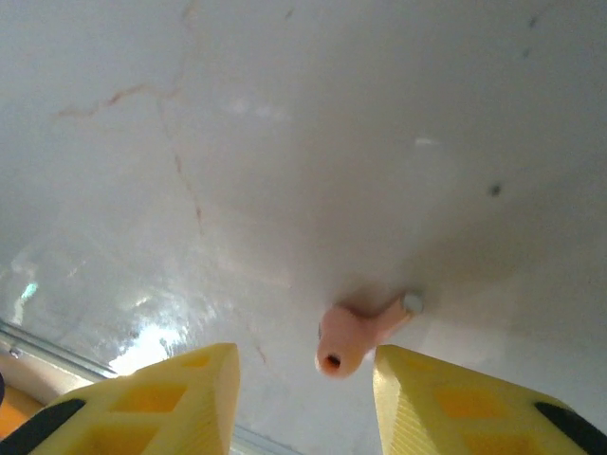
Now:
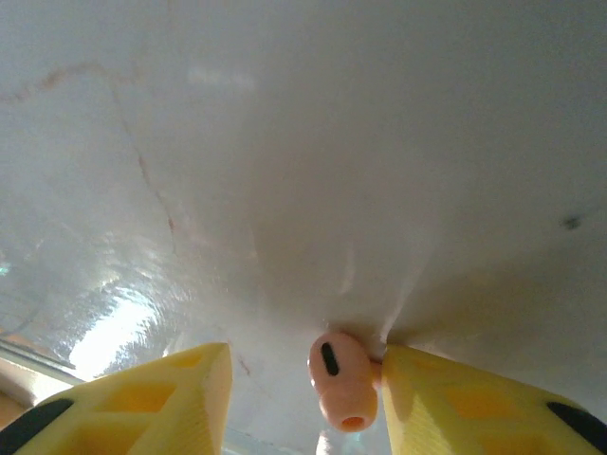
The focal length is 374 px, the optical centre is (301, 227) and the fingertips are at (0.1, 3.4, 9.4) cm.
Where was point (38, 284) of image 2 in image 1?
[82, 296]
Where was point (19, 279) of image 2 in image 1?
[66, 292]
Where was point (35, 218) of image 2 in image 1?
[82, 235]
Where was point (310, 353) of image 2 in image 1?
[319, 330]
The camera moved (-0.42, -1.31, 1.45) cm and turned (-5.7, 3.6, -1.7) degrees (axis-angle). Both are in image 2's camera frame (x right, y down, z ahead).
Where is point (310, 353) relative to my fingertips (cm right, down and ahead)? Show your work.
Match in image 1: (319, 330)
Lens distortion: small
With the camera's turn undone = (319, 330) rotated by (5.7, -3.6, 1.7) degrees = (293, 291)
Parallax in y = 291 − 353 = -62 px
Pixels from centre = 291 − 227 = 64 px
Depth = (focal length × move down − pixels from centre × move ahead) / parallax = (374 × (-1.31) − 64 × 1.45) / (-62) = (-489.94 − 92.8) / (-62) = -582.74 / (-62) = 9.4 cm
Right of the camera = (x − centre x) × depth / focal length = (310 − 301) × 9.4 / 374 = 0.2 cm
Down from the camera = (y − centre y) × depth / focal length = (353 − 227) × 9.4 / 374 = 3.2 cm
From the fingertips = (right, down, depth) − fingertips = (0.2, 3.2, 9.4) − (0.1, 3.4, 9.4) = (0.1, -0.2, 0.0) cm
Between the fingers? yes
